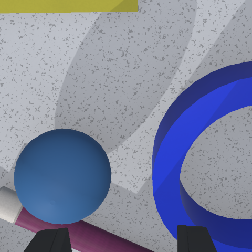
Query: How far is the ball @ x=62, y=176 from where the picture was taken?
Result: Approximately 15.8 centimetres
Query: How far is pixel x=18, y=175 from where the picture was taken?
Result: Approximately 16.6 centimetres
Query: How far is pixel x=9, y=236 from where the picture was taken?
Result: Approximately 22.1 centimetres
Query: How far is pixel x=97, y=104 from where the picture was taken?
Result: Approximately 18.7 centimetres
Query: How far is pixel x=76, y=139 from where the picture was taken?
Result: Approximately 16.8 centimetres
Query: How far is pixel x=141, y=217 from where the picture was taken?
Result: Approximately 21.1 centimetres
